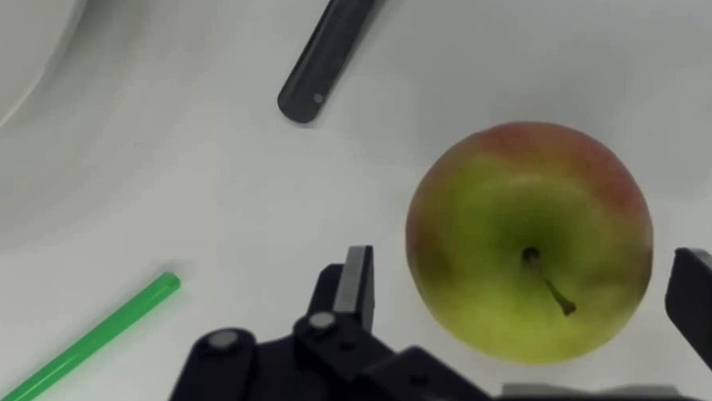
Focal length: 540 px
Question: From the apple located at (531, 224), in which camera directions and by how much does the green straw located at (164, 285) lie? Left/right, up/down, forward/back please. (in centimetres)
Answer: left: 12.5 centimeters; down: 2.7 centimeters; forward: 7.7 centimeters

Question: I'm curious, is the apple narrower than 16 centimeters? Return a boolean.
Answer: true

